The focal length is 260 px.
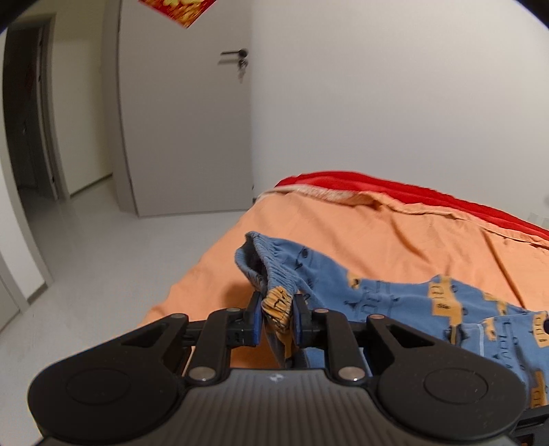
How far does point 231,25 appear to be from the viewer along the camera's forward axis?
1071 millimetres

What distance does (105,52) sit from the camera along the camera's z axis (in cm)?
103.5

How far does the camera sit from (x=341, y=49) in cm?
108.8

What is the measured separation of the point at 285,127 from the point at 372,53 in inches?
26.99

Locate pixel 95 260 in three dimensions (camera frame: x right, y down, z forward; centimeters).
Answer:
(-107.7, 13.6, 120.7)

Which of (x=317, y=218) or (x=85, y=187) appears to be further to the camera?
(x=85, y=187)

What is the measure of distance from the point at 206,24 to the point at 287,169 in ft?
3.49

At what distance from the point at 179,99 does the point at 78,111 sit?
4.715 feet

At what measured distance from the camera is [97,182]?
2096 millimetres

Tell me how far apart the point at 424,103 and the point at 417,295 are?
1.31 meters

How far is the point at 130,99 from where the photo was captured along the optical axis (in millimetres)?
1192

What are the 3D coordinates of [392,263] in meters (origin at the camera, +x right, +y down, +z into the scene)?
(0.160, 0.038, 0.338)

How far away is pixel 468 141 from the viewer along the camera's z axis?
108.9cm

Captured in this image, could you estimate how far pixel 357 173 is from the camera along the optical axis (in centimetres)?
63.6

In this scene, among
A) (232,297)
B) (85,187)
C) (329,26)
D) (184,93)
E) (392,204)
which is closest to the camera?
(232,297)

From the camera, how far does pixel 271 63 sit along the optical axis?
1241 millimetres

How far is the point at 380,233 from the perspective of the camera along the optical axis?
1.350 ft

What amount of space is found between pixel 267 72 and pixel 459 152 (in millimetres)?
1211

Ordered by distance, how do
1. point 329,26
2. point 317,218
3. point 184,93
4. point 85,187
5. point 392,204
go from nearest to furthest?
point 317,218 → point 392,204 → point 329,26 → point 184,93 → point 85,187

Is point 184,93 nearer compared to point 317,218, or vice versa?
point 317,218

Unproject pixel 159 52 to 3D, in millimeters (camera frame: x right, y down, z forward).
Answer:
(-703, -1076, 1077)

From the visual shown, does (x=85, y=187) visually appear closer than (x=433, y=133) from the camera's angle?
No

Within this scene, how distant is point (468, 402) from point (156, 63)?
1685 millimetres
